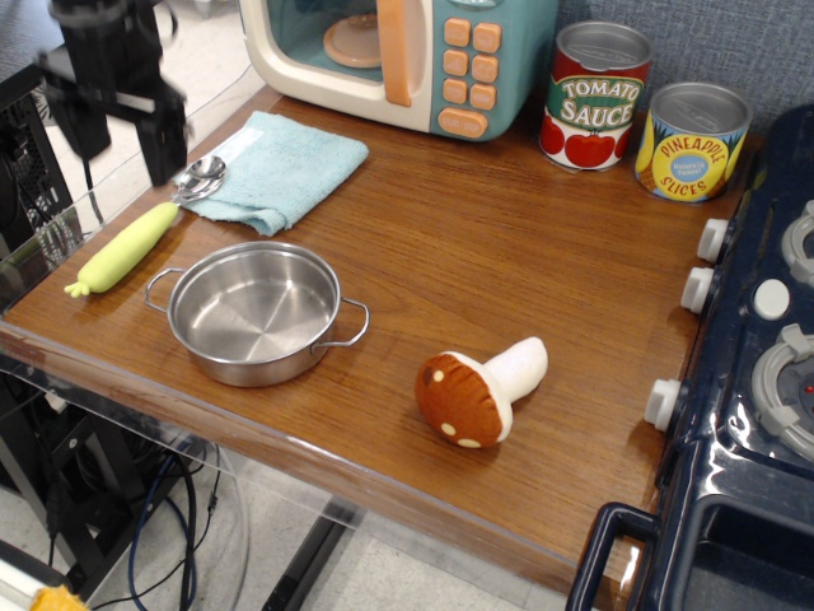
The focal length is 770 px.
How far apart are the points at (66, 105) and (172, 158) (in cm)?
6.6
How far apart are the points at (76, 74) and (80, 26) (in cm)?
4.4
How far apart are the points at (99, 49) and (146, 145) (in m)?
0.06
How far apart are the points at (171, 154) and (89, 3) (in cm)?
9.9
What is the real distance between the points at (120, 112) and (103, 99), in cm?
1.5
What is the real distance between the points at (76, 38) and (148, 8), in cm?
4.4
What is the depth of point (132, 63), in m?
0.44
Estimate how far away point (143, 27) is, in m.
0.44
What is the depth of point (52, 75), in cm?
46.0
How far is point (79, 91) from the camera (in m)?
0.46
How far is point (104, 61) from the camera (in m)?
0.42
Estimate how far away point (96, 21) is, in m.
0.40
